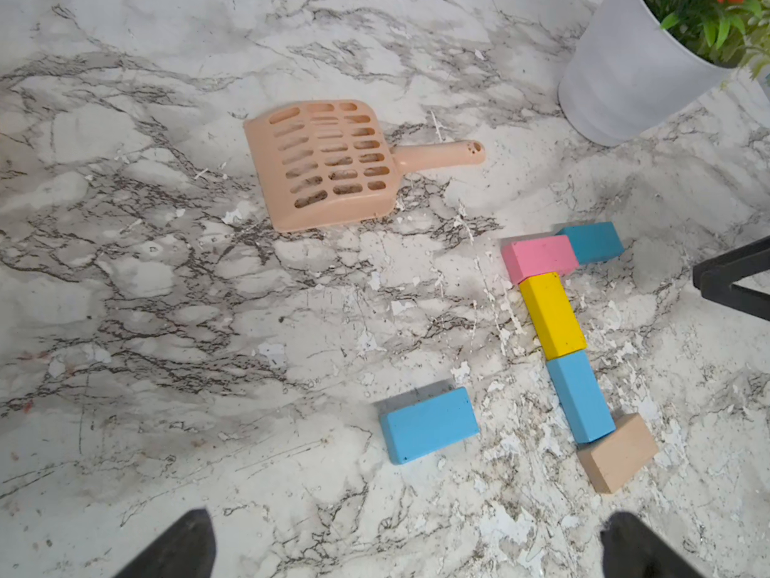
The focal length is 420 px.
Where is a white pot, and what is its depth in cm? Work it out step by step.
Pixel: (631, 78)
Endpoints: (595, 11), (665, 119)
Size in pixels = √((665 − 595)² + (119 − 11)²) = 129 px
Real size ≈ 11.2 cm
Depth = focal length × real size / size in pixels = 420 × 11.2 / 129 = 36.5 cm
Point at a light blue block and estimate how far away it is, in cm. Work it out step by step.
Pixel: (434, 423)
Endpoints: (386, 442), (473, 411)
Size in pixels = √((473 − 386)² + (442 − 411)²) = 92 px
Real size ≈ 5.9 cm
Depth = focal length × real size / size in pixels = 420 × 5.9 / 92 = 26.9 cm
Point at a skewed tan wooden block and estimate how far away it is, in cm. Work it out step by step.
Pixel: (622, 452)
Endpoints: (605, 437), (634, 474)
Size in pixels = √((634 − 605)² + (474 − 437)²) = 47 px
Real size ≈ 3.1 cm
Depth = focal length × real size / size in pixels = 420 × 3.1 / 47 = 27.7 cm
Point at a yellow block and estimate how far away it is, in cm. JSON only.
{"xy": [543, 292], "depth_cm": 32.3}
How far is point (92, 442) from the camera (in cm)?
21.1
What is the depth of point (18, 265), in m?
0.227
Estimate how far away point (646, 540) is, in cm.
8.2
